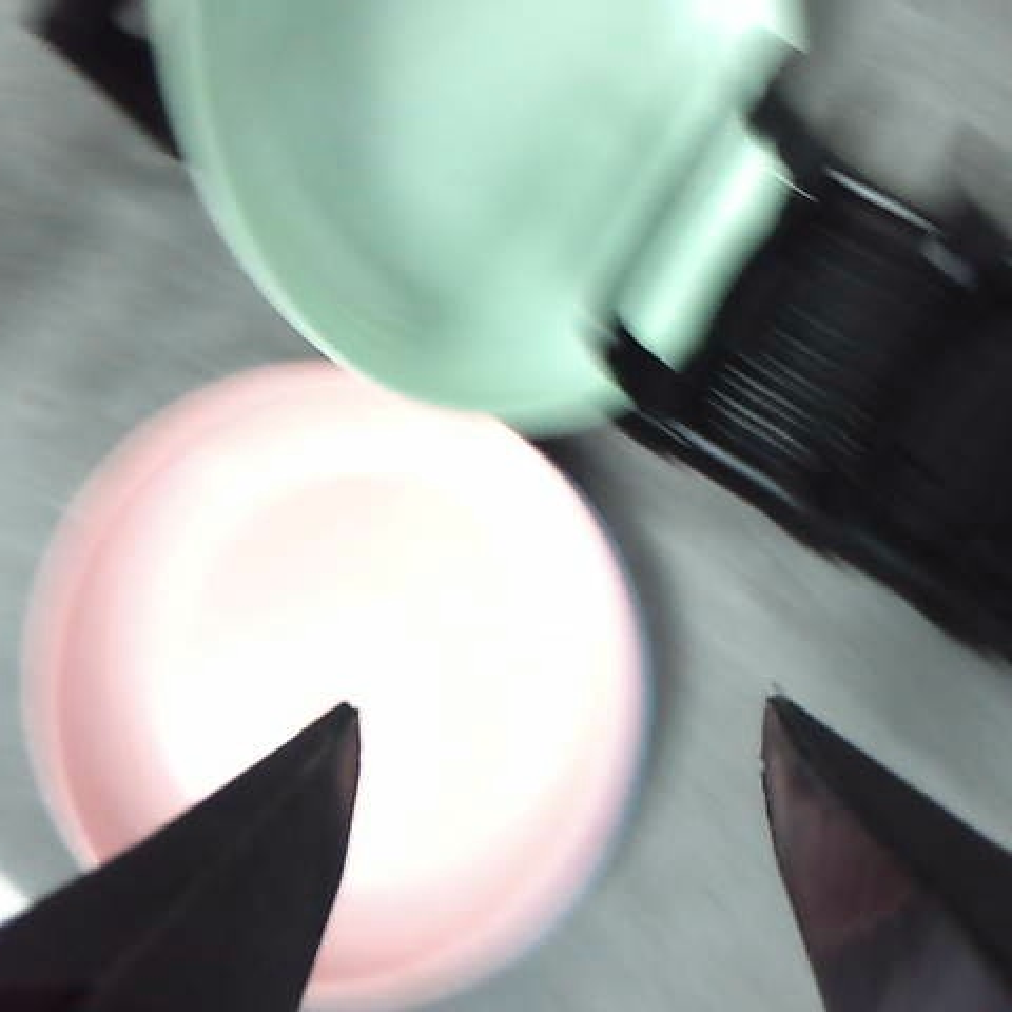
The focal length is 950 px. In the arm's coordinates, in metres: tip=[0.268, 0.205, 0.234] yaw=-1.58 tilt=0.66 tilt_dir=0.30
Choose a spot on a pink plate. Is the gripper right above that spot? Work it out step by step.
Pink plate: at (302, 542)
Going straight down, the gripper lands at: (696, 741)
Offset right in the image ≈ -0.140 m
Offset up in the image ≈ 0.069 m
Image right, in the arm's axes = (cos(yaw), sin(yaw)) = (cos(-1.58), sin(-1.58)) = (-0.009, -1.000)
Image up, in the arm's axes = (-sin(yaw), cos(yaw)) = (1.000, -0.009)
Move = offset right · image right + offset up · image up = -0.140 · (-0.009, -1.000) + 0.069 · (1.000, -0.009) = (0.070, 0.139) m
Target = tip + move = (0.268, 0.205) + (0.070, 0.139) = (0.338, 0.344) m
Distance to move = √(0.070² + 0.139²) = 0.156 m
Lined up (within 0.02 m)? 0.156 ≥ 0.02, so no
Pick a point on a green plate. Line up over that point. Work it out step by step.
Green plate: at (448, 180)
Going straight down, the gripper lands at: (696, 741)
Offset right in the image ≈ -0.065 m
Offset up in the image ≈ 0.167 m
Image right, in the arm's axes = (cos(yaw), sin(yaw)) = (cos(-1.58), sin(-1.58)) = (-0.009, -1.000)
Image up, in the arm's axes = (-sin(yaw), cos(yaw)) = (1.000, -0.009)
Move = offset right · image right + offset up · image up = -0.065 · (-0.009, -1.000) + 0.167 · (1.000, -0.009) = (0.168, 0.063) m
Target = tip + move = (0.268, 0.205) + (0.168, 0.063) = (0.436, 0.268) m
Distance to move = √(0.168² + 0.063²) = 0.179 m
Lined up before the move (within 0.02 m)? 0.179 ≥ 0.02, so no
